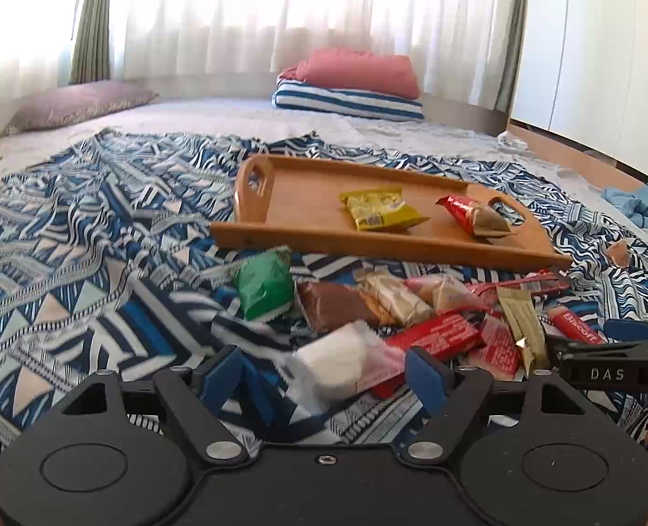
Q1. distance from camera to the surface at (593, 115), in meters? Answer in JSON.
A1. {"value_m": 0.961}

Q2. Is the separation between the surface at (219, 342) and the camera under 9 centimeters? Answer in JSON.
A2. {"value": false}

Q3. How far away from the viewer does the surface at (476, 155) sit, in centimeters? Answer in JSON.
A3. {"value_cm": 94.0}

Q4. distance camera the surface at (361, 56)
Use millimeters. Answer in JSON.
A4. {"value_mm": 1342}

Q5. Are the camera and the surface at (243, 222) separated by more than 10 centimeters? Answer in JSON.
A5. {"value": true}

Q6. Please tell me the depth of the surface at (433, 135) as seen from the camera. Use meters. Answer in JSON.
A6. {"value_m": 1.139}

